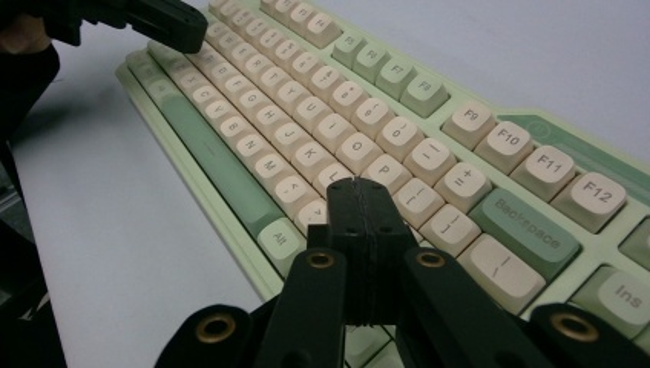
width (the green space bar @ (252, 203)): 2 cm
